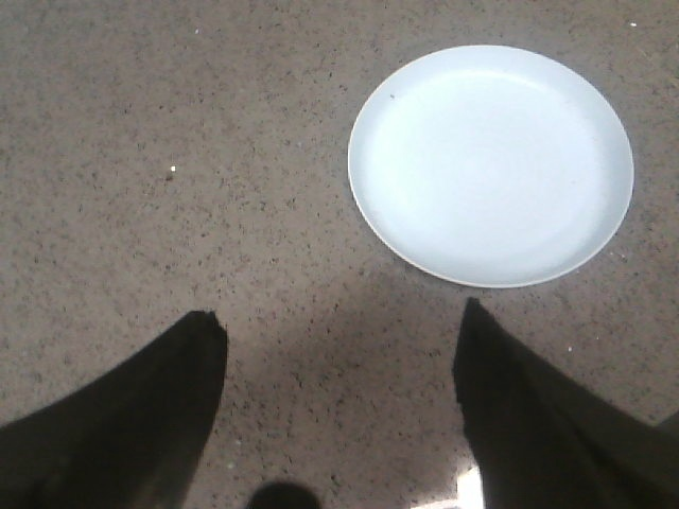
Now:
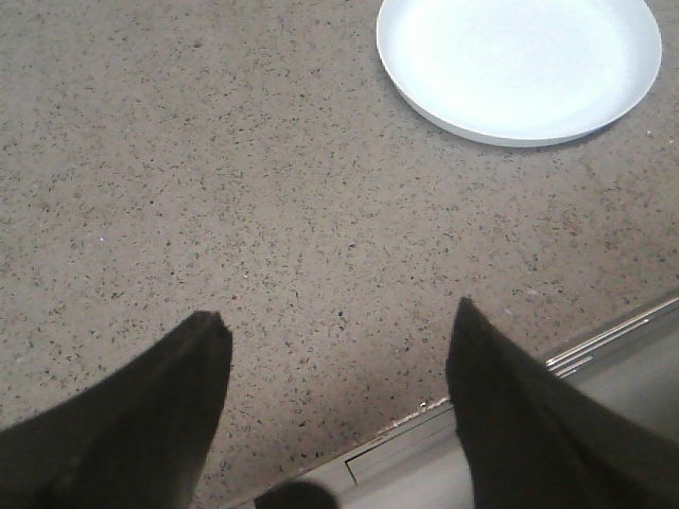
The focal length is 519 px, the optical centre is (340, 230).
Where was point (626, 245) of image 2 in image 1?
[602, 385]
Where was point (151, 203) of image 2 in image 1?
hidden
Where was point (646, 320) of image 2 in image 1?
hidden
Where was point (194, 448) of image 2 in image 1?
on the gripper
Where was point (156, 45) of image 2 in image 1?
[129, 179]
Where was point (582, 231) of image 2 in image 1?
hidden
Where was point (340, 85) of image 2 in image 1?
[316, 216]
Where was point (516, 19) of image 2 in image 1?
[486, 130]
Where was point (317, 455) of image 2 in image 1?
out of view
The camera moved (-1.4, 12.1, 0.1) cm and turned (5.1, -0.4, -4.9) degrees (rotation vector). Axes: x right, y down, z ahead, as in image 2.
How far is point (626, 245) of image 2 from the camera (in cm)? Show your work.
Same point in image 1: (602, 385)
Lens distortion: small
With the camera's turn undone = (602, 385) rotated by (-5.1, 0.4, 4.9) degrees = (599, 461)
Parallax in y = 461 - 245 = 216 px
Pixels from centre = 461 - 230 = 231 px
Depth = (focal length * move down - pixels from centre * move ahead) / parallax = (519 * 12.1 - 231 * 0.1) / 216 = (6279.9 - 23.1) / 216 = 6256.8 / 216 = 29.0 cm
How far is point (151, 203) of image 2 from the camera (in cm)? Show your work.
Same point in image 1: hidden, so can't triangulate
Depth by eye ≈ 32.2 cm
